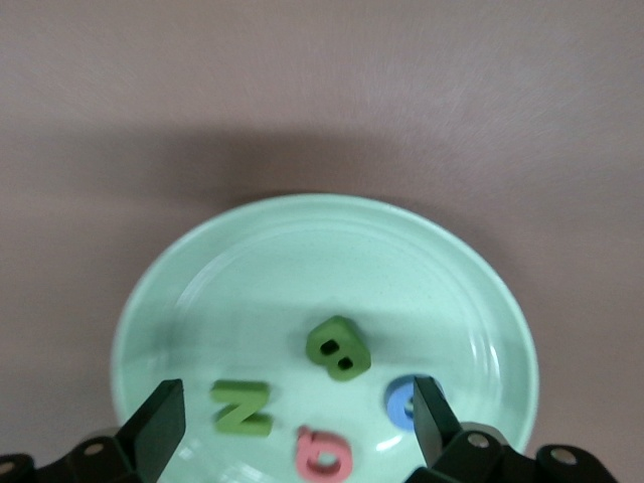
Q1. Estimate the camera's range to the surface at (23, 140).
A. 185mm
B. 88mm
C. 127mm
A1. A. 185mm

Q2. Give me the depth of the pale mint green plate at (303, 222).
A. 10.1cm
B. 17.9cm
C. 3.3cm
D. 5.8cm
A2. B. 17.9cm

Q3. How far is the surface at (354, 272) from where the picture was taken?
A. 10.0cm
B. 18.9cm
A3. B. 18.9cm

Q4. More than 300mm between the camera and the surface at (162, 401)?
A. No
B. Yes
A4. A. No

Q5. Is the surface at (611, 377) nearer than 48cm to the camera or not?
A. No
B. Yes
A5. B. Yes

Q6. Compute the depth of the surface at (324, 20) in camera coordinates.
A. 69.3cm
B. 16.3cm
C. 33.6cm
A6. B. 16.3cm

